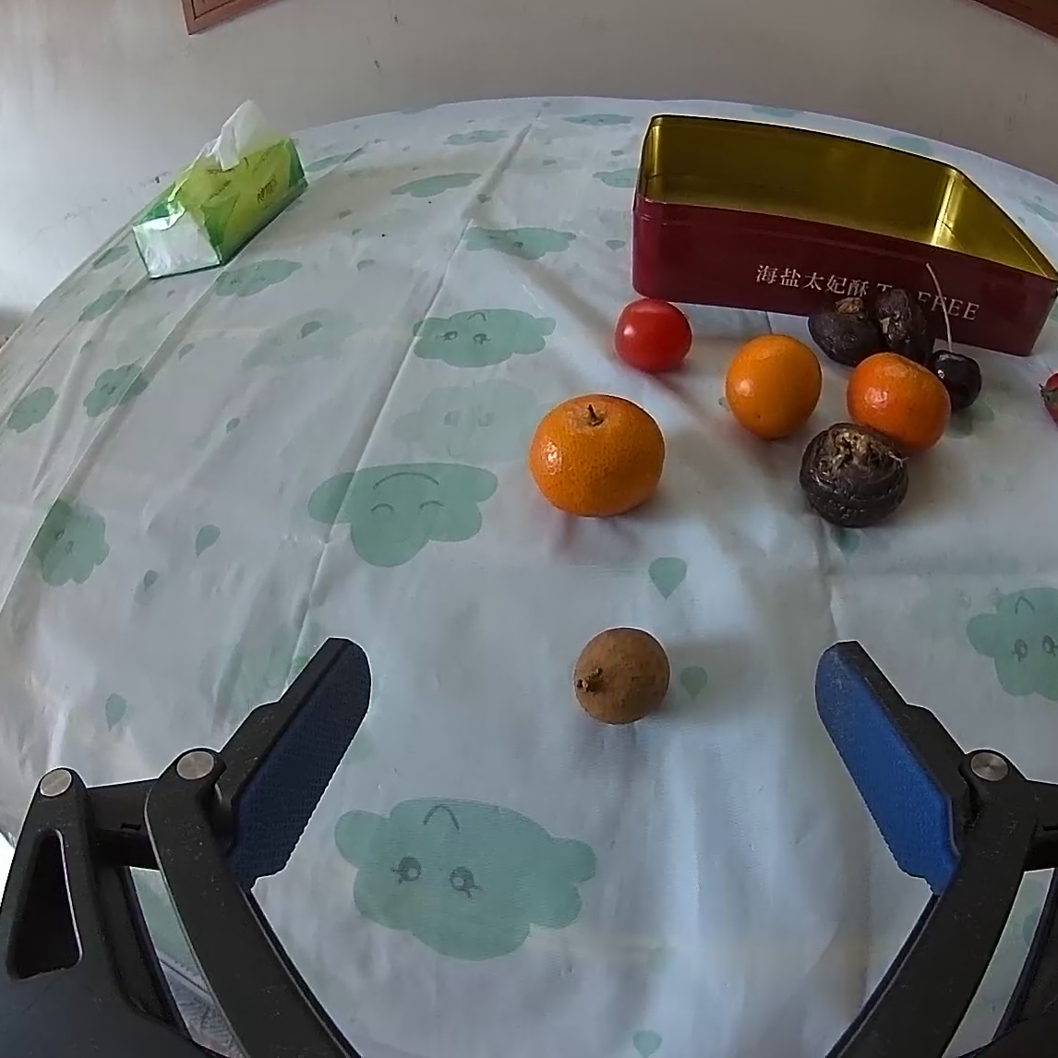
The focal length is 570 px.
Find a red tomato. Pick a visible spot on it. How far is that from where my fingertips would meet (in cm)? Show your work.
Where the fingertips would meet: pixel (592, 630), depth ≈ 13.1 cm
Red tomato: pixel (653, 334), depth ≈ 21.7 cm
Forward = object depth − fingertip depth = 21.7 − 13.1 = 8.6 cm
Right of the fingertips ≈ 2.4 cm
Down from the fingertips ≈ -9.2 cm
Straight-line distance = √(forward² + right² + down²) = √(8.6² + 2.4² + (-9.2)²) = 12.8 cm
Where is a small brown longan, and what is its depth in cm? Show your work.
Pixel: (622, 672)
Edges: (573, 675), (669, 675)
Size in the image = 669 − 573 = 96 px
Actual size ≈ 2.4 cm
Depth = focal length × actual size / size in the image = 570 × 2.4 / 96 = 14.2 cm
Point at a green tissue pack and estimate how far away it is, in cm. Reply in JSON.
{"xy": [247, 176], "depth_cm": 33.4}
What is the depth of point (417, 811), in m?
0.128
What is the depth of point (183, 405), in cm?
23.4
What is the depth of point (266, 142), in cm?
34.5
